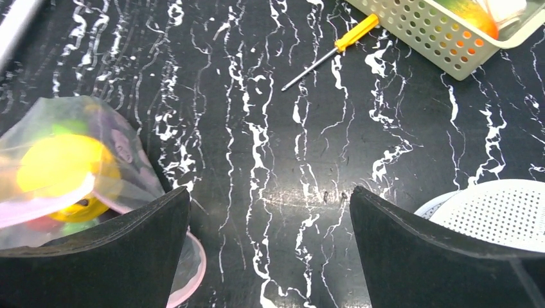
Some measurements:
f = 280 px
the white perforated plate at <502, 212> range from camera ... 0.250 m
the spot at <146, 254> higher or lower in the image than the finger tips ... lower
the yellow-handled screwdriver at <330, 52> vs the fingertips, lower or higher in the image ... higher
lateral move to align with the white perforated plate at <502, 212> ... right by 0.211 m
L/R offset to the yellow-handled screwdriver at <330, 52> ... right by 0.086 m
